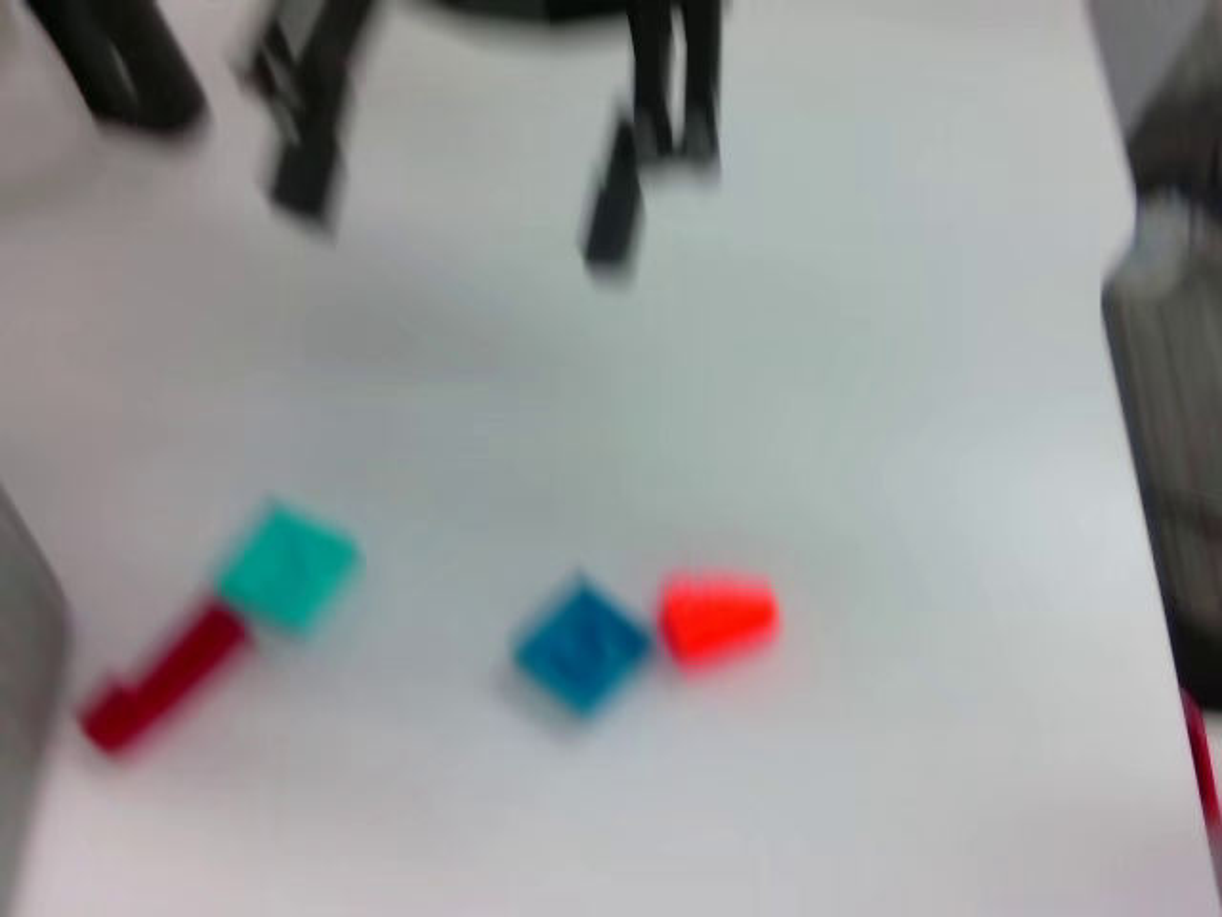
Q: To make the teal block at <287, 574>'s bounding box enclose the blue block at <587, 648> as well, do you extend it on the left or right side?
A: right
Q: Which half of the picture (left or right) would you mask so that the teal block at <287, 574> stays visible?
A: right
